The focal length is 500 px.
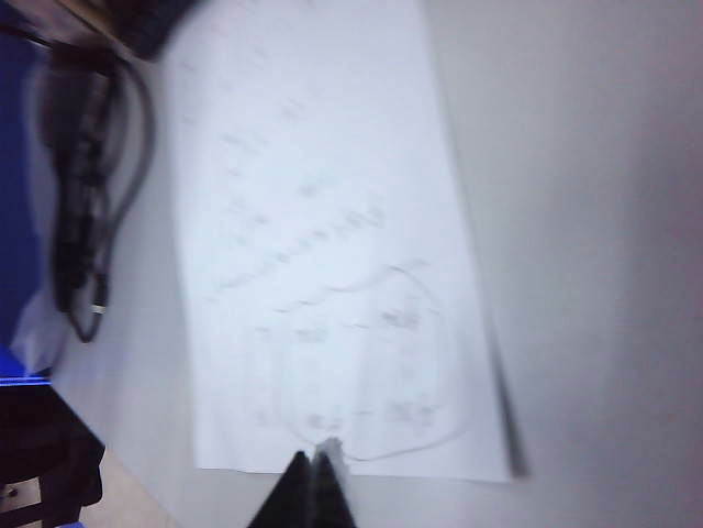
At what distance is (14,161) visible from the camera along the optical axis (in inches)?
19.43

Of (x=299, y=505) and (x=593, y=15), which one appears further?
(x=593, y=15)

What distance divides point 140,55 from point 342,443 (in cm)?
33.2

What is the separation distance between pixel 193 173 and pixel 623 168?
0.854 feet

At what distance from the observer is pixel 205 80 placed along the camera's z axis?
31.0 centimetres

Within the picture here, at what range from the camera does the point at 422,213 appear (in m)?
0.173

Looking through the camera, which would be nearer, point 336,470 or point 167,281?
point 336,470

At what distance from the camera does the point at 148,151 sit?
1.265ft

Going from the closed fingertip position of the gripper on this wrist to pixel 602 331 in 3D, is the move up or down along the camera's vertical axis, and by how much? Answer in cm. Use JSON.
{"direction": "up", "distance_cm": 2.0}

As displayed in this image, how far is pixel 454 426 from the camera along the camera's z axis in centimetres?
15.9

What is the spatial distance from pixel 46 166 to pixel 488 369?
0.523m

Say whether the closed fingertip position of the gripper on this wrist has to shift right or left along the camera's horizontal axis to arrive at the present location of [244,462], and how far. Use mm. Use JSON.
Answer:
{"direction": "left", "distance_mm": 47}

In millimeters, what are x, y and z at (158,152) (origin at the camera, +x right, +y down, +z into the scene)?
(-146, -81, 368)

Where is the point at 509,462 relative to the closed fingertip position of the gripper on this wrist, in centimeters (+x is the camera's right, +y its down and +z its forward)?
(5.2, 2.0, 4.8)

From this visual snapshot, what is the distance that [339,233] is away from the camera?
20.6 cm

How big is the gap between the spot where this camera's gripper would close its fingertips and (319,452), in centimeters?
11.9

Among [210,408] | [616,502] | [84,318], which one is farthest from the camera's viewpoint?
[84,318]

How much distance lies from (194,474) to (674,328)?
262mm

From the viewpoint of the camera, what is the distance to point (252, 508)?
0.788 feet

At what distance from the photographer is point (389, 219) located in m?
0.184

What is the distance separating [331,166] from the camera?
21.1 cm

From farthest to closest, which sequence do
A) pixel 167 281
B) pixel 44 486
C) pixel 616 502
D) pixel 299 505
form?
1. pixel 44 486
2. pixel 167 281
3. pixel 616 502
4. pixel 299 505

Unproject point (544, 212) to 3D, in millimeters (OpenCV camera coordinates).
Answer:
(52, -14, 139)

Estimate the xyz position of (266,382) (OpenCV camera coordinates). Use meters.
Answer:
(-0.044, 0.057, 0.240)

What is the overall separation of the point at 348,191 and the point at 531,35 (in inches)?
3.44

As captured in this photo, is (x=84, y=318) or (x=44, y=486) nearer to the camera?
(x=84, y=318)
